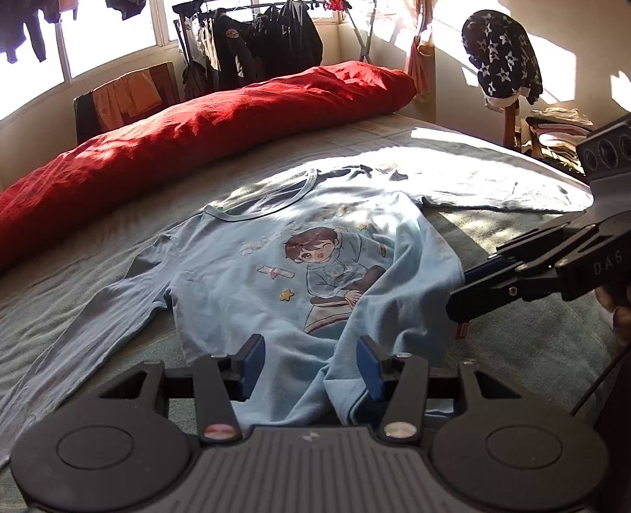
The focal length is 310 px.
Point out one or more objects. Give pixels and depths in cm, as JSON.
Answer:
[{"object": "blue shirt", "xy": [314, 255], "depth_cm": 34.5}]

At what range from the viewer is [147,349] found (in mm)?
265

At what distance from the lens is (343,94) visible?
2.678 feet

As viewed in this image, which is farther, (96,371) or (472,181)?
(472,181)

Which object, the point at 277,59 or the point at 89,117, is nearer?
the point at 89,117

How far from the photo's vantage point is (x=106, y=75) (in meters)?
1.528

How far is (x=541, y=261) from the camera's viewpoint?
0.404 feet

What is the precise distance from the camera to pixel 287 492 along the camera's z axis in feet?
0.132

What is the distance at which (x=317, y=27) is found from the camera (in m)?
2.155

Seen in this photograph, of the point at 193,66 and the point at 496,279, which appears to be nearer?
the point at 496,279

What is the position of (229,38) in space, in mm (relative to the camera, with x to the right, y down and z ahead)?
(-419, -1086, 1199)

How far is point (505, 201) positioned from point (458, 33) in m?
1.620

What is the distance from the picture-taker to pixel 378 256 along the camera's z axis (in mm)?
326

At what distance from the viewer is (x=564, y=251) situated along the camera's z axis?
0.400ft

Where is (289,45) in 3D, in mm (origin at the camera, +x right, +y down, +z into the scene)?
(-154, -1328, 1598)

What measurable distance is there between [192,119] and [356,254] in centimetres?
58.0

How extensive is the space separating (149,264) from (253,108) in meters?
0.485

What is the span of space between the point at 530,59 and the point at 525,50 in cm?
5.6
